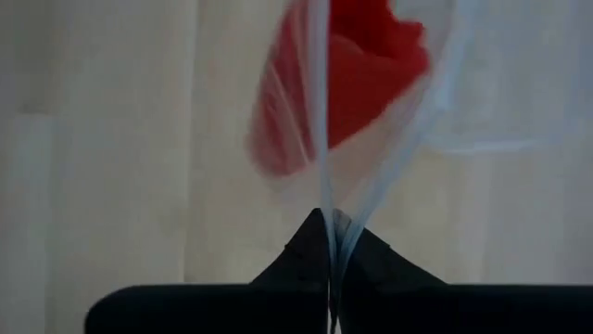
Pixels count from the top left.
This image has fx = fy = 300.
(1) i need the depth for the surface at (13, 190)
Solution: Somewhere near 11 in.
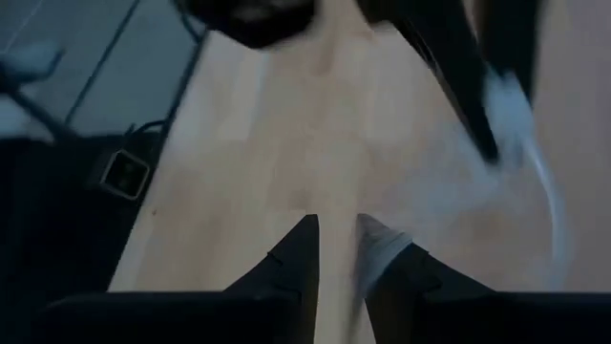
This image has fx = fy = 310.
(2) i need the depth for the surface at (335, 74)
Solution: Somewhere near 13 in.
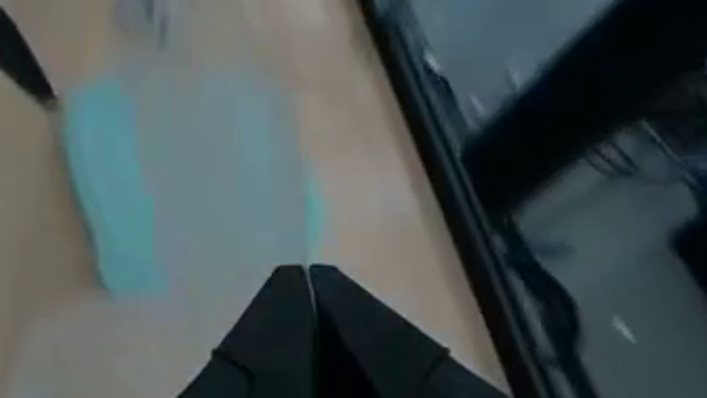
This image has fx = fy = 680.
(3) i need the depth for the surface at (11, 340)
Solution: Somewhere near 12 in.
